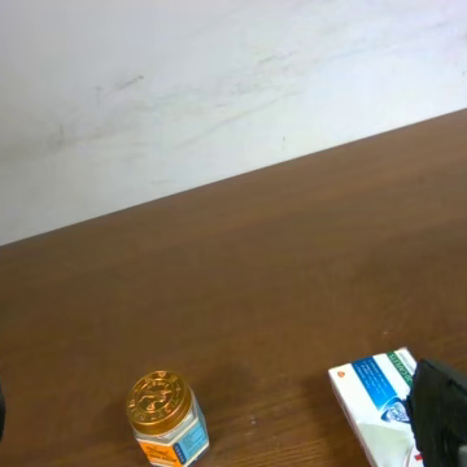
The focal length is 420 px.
Prompt: how far left right up down to get on the small gold-lidded jar
A) left by 2.4 centimeters; up by 12.4 centimeters
B) left by 2.4 centimeters; down by 12.4 centimeters
C) right by 2.4 centimeters; up by 12.4 centimeters
D) right by 2.4 centimeters; down by 12.4 centimeters
Response: B) left by 2.4 centimeters; down by 12.4 centimeters

Prompt: Measure the sideways offset of the box at <371, 382> from the jaws.
A) right by 9.5 centimeters
B) left by 9.5 centimeters
Response: A) right by 9.5 centimeters

Prompt: How far past the fingertips, in the pointing direction, is the box at <371, 382>?
A) 41.0 centimeters
B) 11.2 centimeters
C) 5.9 centimeters
D) 21.4 centimeters
Response: B) 11.2 centimeters

Prompt: How far in front of the tool tip does the small gold-lidded jar sit along the gripper's pointing direction, ignoring sideways offset?
A) 34.2 centimeters
B) 18.0 centimeters
C) 9.4 centimeters
Response: C) 9.4 centimeters

